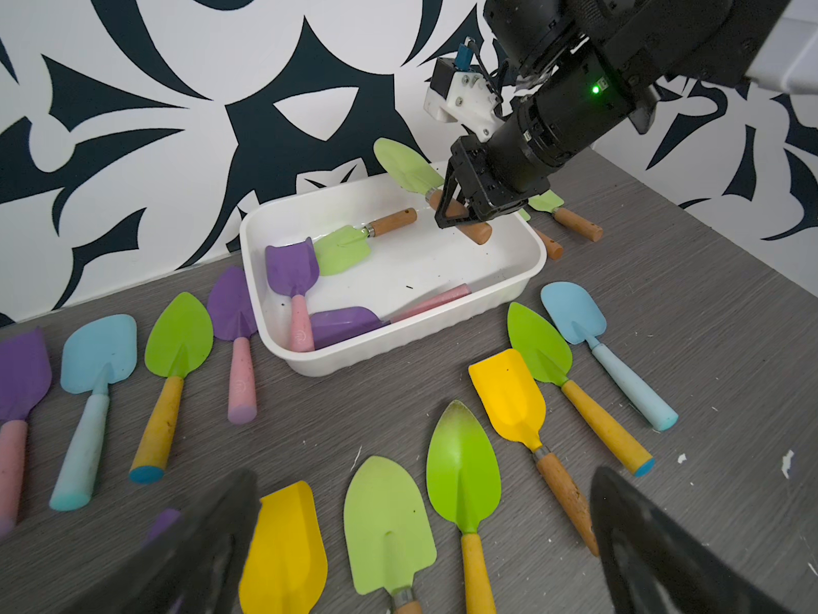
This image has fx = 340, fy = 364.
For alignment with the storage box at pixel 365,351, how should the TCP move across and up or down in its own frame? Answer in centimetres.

The gripper should go 5 centimetres left and 13 centimetres down.

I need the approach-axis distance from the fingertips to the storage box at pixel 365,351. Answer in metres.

The storage box at pixel 365,351: 0.24 metres.

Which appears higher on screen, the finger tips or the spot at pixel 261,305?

In the picture, the spot at pixel 261,305 appears higher than the finger tips.

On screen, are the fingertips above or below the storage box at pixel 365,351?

The fingertips appear below the storage box at pixel 365,351 in the picture.

